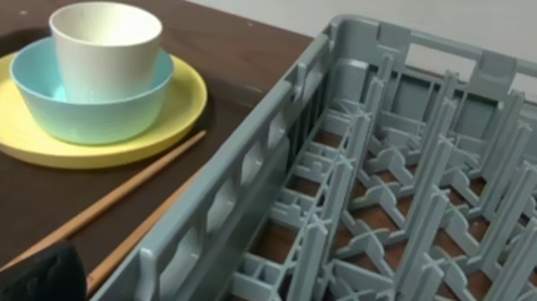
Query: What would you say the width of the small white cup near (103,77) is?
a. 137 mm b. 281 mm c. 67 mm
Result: c.
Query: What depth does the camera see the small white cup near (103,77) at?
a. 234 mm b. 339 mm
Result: b.
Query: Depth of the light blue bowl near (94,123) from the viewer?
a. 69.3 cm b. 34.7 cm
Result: b.
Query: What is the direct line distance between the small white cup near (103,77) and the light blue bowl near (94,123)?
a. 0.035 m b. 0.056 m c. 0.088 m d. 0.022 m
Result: a.
